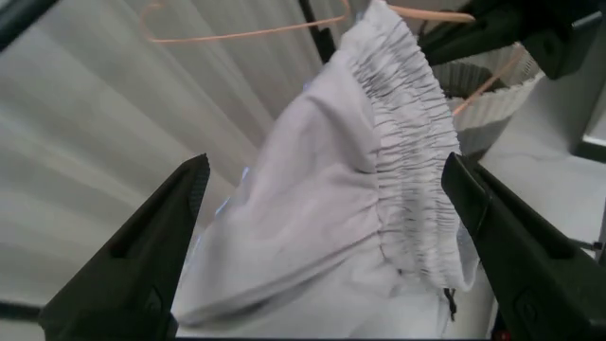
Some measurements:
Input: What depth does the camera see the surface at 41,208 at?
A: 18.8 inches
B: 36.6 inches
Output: B
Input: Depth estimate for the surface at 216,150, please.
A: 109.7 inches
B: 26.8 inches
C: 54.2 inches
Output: C
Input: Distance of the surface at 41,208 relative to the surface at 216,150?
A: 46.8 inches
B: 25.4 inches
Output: B
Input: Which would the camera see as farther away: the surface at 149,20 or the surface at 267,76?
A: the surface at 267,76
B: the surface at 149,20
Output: A
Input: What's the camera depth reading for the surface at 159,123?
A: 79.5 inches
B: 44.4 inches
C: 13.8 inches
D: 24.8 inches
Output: B
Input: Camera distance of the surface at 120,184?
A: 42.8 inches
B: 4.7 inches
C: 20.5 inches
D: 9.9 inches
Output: A
